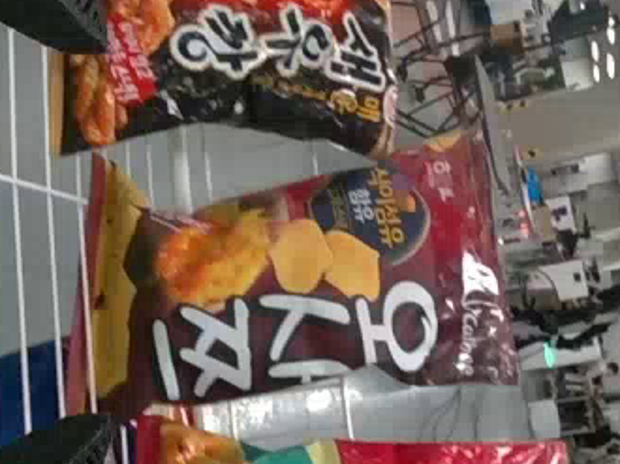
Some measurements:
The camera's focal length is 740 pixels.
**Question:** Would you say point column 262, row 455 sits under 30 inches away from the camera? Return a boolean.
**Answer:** true

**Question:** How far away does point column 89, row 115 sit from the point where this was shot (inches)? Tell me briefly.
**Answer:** About 16.1 inches from the camera.

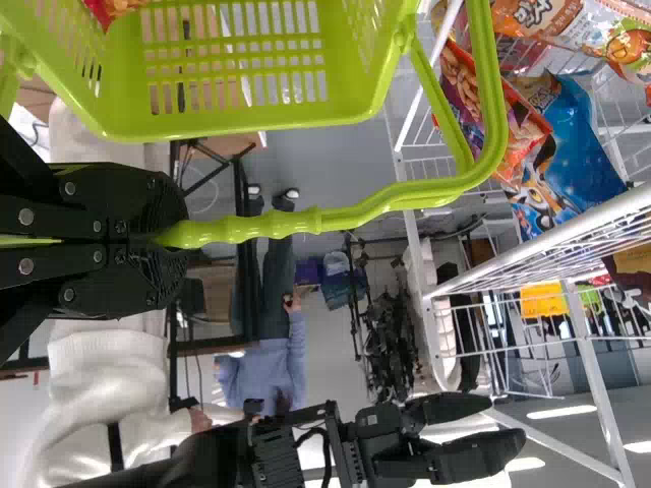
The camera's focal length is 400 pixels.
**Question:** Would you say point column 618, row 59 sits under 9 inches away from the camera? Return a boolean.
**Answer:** false

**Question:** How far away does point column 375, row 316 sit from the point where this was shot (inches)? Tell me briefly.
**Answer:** About 113.7 inches from the camera.

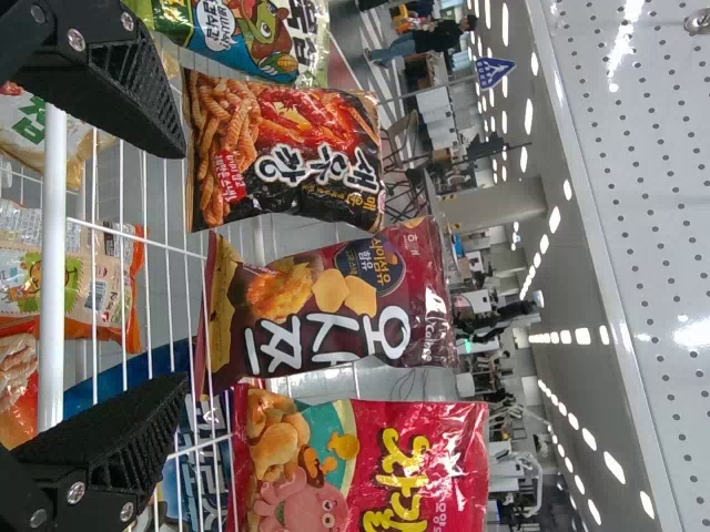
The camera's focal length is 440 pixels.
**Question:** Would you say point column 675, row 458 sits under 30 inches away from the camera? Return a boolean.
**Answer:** true

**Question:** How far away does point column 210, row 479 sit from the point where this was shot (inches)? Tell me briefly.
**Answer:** About 16.4 inches from the camera.

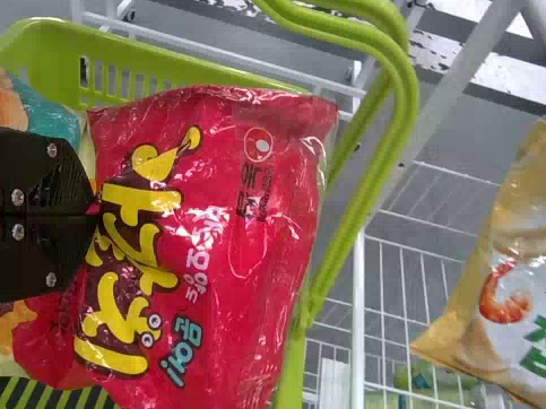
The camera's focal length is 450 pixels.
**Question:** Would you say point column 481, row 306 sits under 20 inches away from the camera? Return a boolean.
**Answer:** true

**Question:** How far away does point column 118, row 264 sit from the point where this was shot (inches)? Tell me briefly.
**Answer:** About 6.7 inches from the camera.

